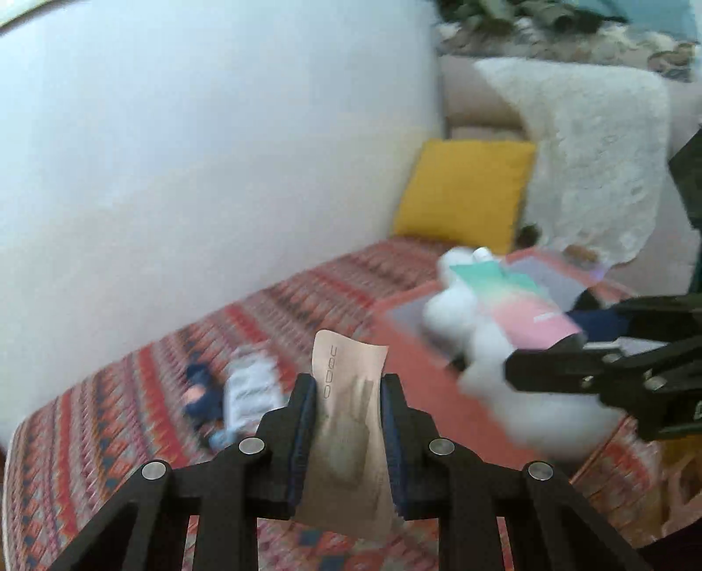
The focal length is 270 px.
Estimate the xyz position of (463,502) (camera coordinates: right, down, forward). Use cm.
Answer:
(2.6, 4.9, 4.5)

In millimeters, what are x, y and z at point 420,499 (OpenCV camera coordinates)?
(18, 53, 53)

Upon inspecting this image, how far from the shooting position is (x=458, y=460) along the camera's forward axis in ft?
0.200

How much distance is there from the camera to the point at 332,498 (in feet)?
0.259

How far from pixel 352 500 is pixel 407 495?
3.5 centimetres

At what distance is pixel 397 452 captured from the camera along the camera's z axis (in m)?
0.072

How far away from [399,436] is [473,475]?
0.090 feet

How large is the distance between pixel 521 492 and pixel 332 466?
0.217 feet

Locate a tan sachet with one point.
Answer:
[349,422]

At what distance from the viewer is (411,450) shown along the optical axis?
0.070 m

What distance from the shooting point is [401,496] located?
56 millimetres

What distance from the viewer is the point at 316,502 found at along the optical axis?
78 millimetres

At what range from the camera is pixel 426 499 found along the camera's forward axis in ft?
0.173

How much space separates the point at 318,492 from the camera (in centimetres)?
8.1
